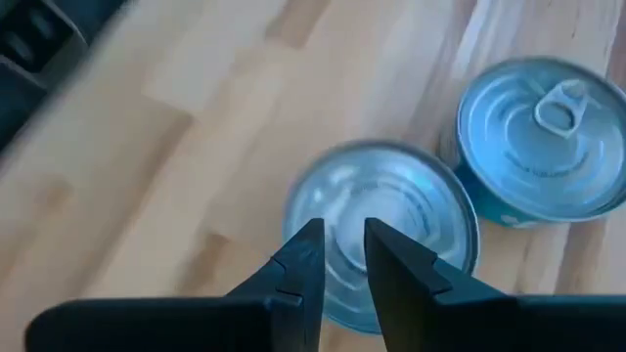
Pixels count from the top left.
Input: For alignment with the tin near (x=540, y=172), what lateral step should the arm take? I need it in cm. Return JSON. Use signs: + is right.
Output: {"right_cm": 8.8}
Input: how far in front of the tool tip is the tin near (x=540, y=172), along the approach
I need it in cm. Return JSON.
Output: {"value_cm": 3.8}
